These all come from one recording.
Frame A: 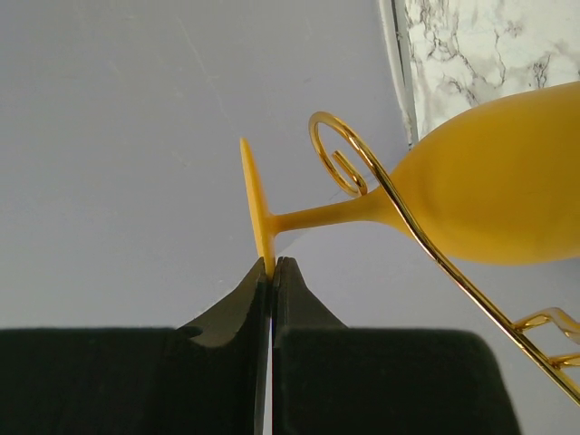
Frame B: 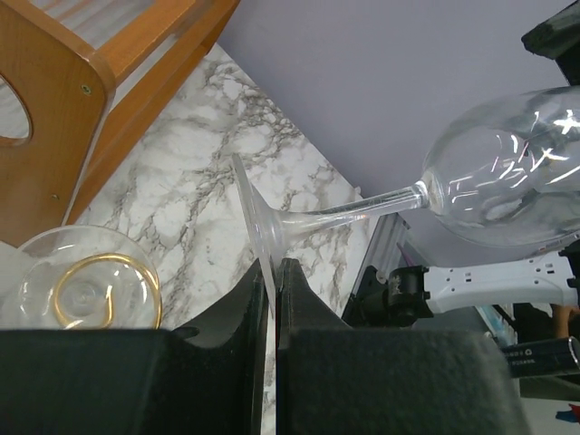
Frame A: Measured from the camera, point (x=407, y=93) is 50.8 cm away.
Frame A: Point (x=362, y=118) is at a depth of 52.5 cm.
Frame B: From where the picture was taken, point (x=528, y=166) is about 13.6 cm away.
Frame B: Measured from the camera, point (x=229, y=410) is 5.8 cm away.
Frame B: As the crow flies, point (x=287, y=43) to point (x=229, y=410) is 78.6 cm.
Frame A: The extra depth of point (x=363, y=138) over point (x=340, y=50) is 9.4 cm.
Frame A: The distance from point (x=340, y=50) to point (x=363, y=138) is 13.9 cm.
